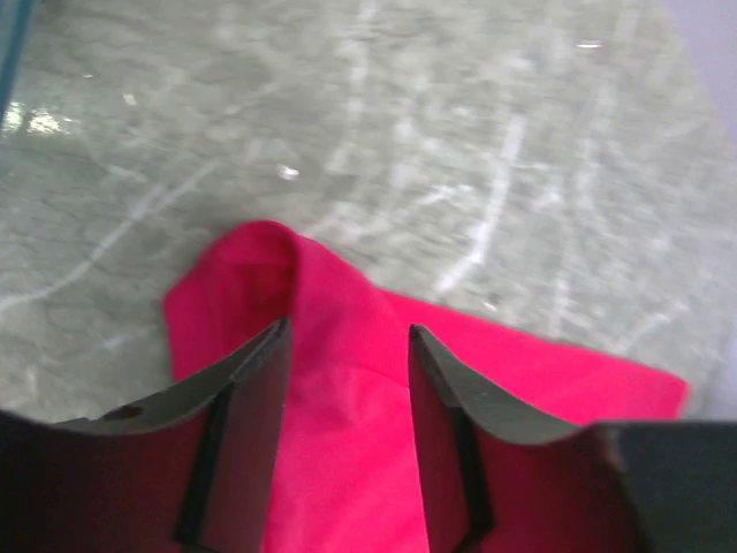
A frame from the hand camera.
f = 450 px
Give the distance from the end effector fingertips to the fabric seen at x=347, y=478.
5.8 inches
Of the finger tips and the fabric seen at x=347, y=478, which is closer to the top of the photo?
the finger tips
